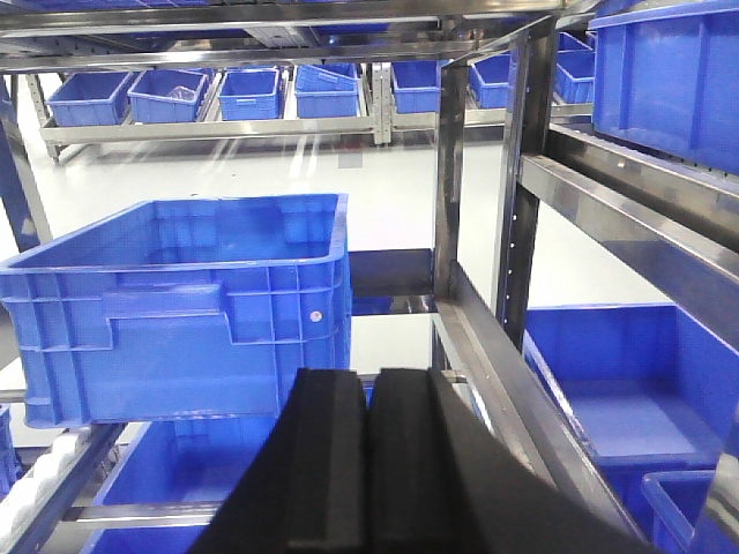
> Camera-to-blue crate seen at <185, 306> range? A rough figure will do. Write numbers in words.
fifty-two centimetres
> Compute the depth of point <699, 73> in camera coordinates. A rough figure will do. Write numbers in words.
sixty-four centimetres
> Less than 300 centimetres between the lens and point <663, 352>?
yes
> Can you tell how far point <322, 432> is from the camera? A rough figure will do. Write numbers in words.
nine centimetres
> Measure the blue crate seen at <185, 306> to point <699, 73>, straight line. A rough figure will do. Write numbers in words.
sixty centimetres
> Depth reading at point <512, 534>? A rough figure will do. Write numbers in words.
seven centimetres
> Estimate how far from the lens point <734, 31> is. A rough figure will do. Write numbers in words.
fifty-eight centimetres
